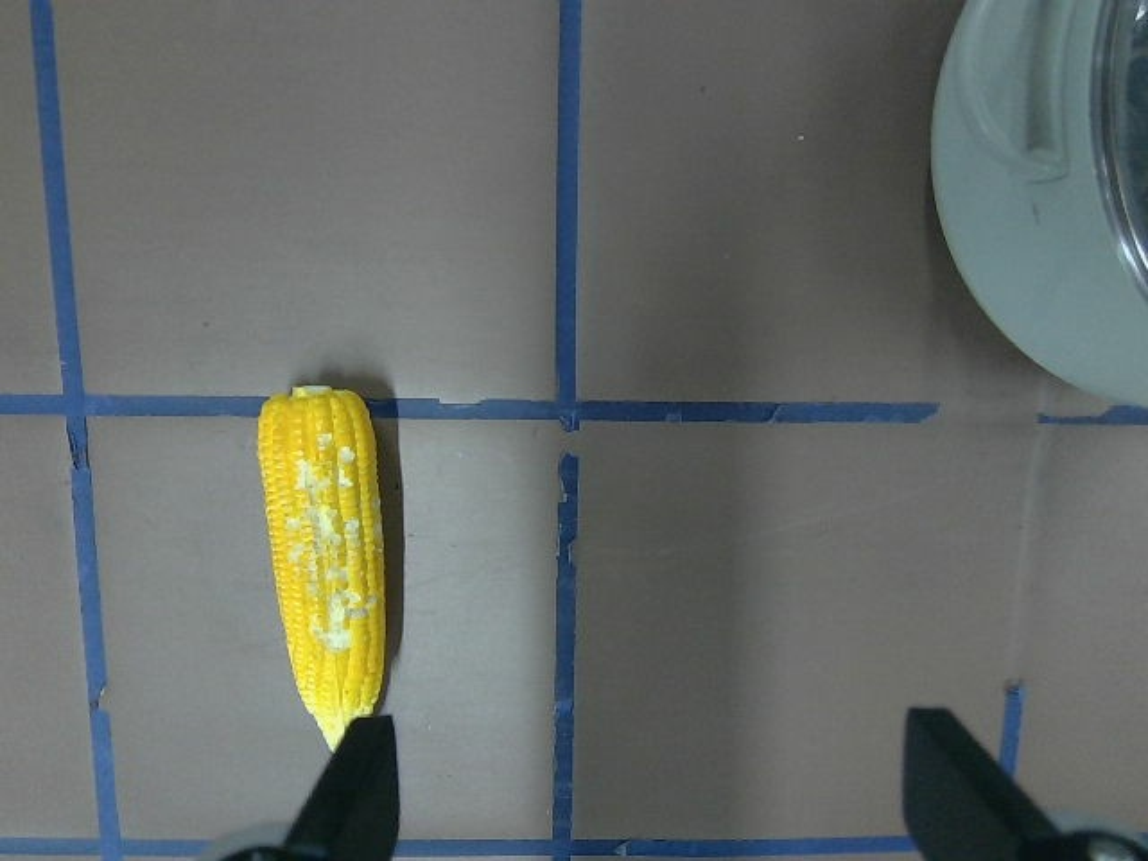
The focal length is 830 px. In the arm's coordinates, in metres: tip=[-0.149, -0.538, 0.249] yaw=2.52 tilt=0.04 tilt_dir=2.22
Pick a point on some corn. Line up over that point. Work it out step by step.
Corn: at (316, 438)
Spot straight below the gripper: (588, 485)
Offset right in the picture: about -0.121 m
Offset up in the picture: about 0.033 m
Picture right, in the arm's axes = (cos(yaw), sin(yaw)) = (cos(2.52), sin(2.52)) = (-0.813, 0.582)
Picture up, in the arm's axes = (-sin(yaw), cos(yaw)) = (-0.582, -0.813)
Move = offset right * picture right + offset up * picture up = -0.121 * (-0.813, 0.582) + 0.033 * (-0.582, -0.813) = (0.079, -0.097) m
Goal = tip + move = (-0.149, -0.538) + (0.079, -0.097) = (-0.070, -0.635) m
Distance to move = sqrt(0.079^2 + (-0.097)^2) = 0.125 m
Already lined up (within 0.02 m)? 0.125 >= 0.02, so no
